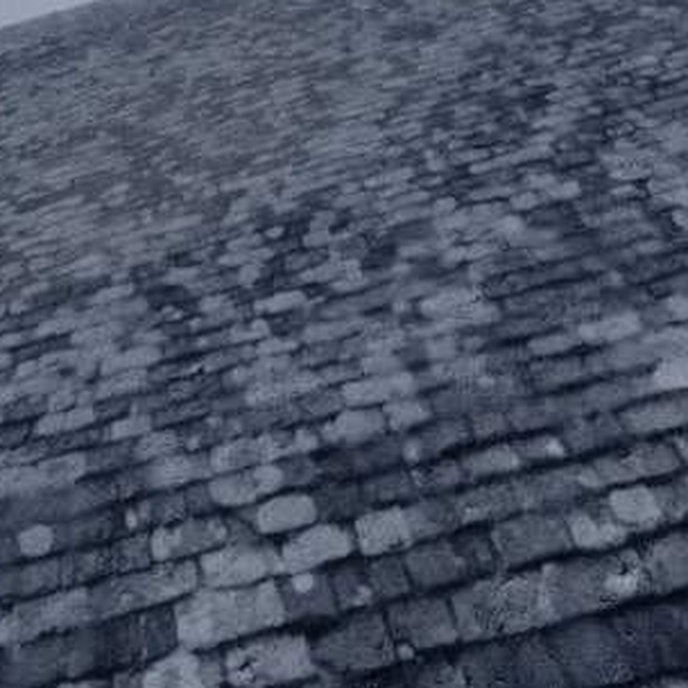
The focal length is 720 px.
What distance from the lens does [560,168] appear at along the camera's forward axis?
18.7ft

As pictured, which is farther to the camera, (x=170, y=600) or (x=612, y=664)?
(x=170, y=600)

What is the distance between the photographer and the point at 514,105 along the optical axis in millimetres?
6290

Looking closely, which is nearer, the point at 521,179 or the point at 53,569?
the point at 53,569

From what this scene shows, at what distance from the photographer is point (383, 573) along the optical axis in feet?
12.5

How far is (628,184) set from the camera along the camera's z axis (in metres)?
5.52

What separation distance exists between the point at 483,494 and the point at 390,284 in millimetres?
1681

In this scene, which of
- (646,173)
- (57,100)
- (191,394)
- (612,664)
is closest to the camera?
(612,664)

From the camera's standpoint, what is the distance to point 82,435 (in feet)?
14.8

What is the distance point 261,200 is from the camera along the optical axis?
19.3 feet

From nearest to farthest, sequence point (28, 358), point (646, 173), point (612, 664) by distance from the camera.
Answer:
point (612, 664)
point (28, 358)
point (646, 173)

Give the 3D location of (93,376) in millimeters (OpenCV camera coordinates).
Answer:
(-1734, 225, 4810)

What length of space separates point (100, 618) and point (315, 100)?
4.96m

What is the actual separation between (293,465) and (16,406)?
1.99 m

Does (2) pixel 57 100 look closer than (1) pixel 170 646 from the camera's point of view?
No

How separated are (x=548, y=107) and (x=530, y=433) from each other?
3.19 m

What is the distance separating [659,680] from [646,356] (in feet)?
6.07

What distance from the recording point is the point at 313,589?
149 inches

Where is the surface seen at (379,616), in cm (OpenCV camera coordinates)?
(15, 136, 367)

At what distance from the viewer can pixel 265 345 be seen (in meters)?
4.86

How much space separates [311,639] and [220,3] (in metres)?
7.66

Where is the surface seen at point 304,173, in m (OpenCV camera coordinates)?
(-0.36, -1.43, 6.05)

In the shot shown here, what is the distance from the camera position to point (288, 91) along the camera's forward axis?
7007 millimetres
